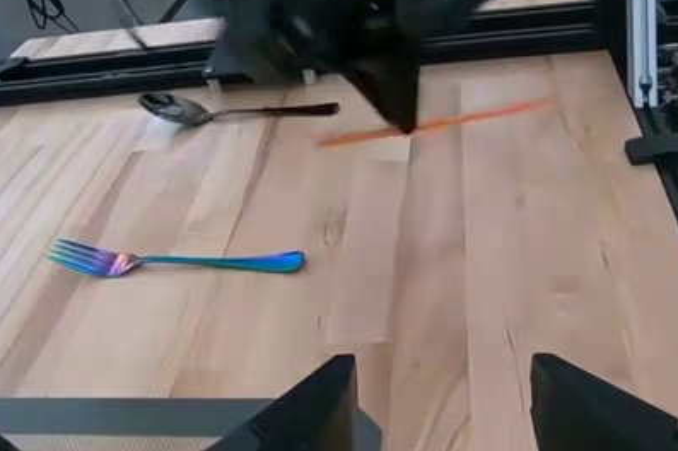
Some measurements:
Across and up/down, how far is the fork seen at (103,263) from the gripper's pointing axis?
Shift 24.1 cm left and 7.4 cm down.
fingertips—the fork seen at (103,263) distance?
That's about 40.1 cm.
